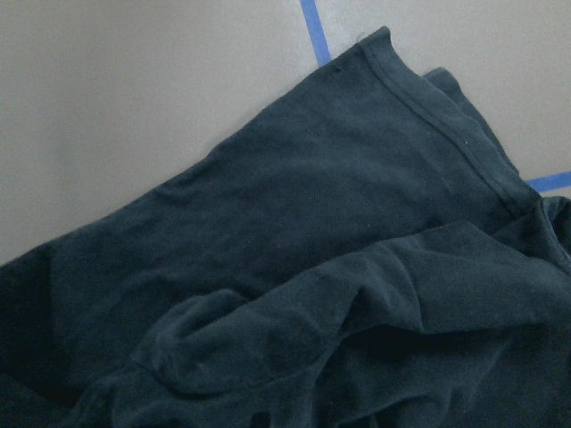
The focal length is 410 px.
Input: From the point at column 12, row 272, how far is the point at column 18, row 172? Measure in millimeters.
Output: 68 mm
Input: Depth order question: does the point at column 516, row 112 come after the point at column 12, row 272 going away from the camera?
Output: yes
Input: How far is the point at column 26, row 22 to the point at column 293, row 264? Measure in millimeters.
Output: 239 mm
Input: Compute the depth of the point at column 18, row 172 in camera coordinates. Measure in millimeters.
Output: 251 mm
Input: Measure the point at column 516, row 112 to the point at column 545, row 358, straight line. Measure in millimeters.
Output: 159 mm
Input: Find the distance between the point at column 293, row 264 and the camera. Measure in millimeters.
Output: 236 mm
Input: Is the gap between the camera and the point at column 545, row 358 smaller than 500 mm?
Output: yes
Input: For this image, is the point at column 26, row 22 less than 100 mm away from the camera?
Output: no
